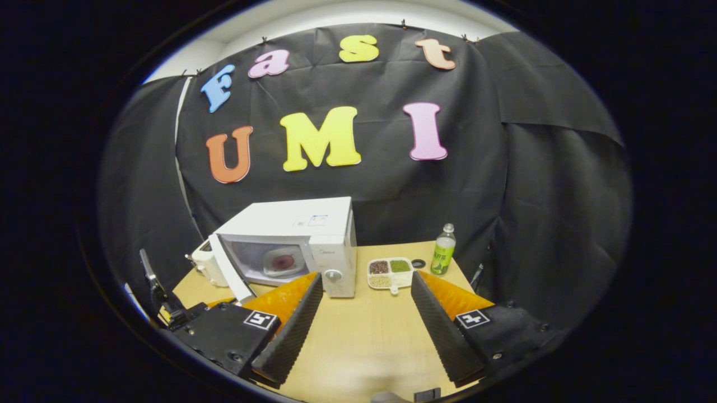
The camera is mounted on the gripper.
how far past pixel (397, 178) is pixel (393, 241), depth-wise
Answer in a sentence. Pixel (393, 241) is farther by 12.6 centimetres.
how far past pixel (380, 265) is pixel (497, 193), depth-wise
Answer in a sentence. Pixel (497, 193) is farther by 11.3 centimetres.
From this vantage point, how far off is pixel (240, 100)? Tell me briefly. Approximately 62.8 centimetres.
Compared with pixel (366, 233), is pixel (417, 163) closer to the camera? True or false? true
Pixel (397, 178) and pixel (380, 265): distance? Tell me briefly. Just about 44.8 centimetres.
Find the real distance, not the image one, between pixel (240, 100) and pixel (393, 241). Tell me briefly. About 121.8 centimetres.
